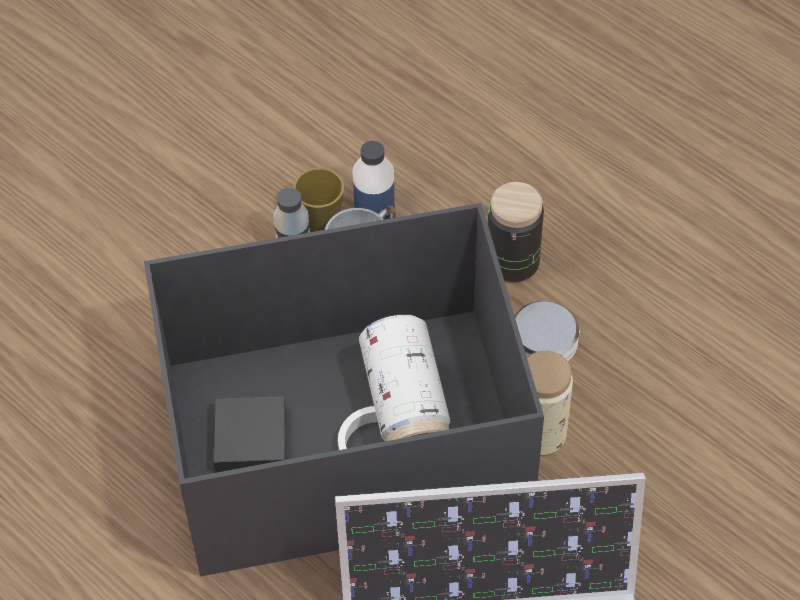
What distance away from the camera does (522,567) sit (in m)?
2.090

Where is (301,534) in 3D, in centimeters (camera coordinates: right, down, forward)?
(-11.3, 26.8, 214.0)

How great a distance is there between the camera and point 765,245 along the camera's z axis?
7.985 ft

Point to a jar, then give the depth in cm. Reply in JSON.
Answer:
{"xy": [403, 377], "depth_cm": 218.7}

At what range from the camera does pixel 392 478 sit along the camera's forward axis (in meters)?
2.077

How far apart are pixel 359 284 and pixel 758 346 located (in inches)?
20.05

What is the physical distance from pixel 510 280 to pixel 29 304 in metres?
0.617

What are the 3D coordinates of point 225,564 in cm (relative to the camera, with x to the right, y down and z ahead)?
(-20.2, 30.6, 216.1)

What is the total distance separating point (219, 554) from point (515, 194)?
577 millimetres

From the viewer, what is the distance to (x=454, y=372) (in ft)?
7.627

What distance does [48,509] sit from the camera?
2.226 meters

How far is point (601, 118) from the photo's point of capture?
255.9cm

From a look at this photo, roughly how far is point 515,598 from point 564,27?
903mm

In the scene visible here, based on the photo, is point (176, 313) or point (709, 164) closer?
point (176, 313)

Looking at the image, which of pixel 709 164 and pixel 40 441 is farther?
pixel 709 164

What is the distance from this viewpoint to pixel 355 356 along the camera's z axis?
2.340 metres

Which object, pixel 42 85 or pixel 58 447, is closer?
pixel 58 447

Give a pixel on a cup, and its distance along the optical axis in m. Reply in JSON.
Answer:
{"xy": [320, 195], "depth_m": 2.446}

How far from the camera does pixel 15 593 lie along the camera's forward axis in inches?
85.19
